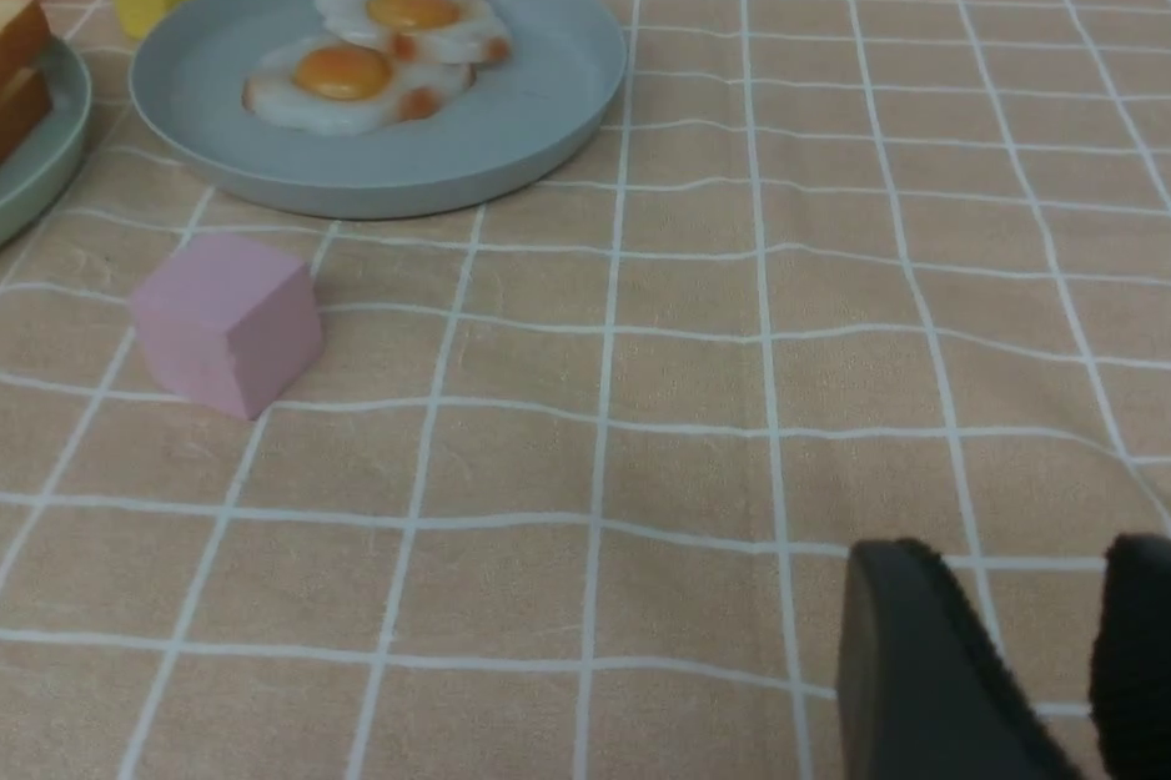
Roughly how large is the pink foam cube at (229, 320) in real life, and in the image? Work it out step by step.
True size ≈ 5.3 cm
Opposite edges: (164, 386), (294, 256)
Size in the image = sqrt((294 - 164)^2 + (386 - 256)^2) = 184 px
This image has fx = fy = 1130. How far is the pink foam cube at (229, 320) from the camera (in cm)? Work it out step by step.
Depth = focal length * true size / size in the image = 1130 * 5.3 / 184 = 32.5 cm
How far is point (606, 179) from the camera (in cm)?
40.8
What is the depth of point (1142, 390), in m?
0.329
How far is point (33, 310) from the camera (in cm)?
35.2
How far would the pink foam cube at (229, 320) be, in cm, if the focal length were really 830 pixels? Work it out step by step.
Depth = focal length * true size / size in the image = 830 * 5.3 / 184 = 23.9 cm
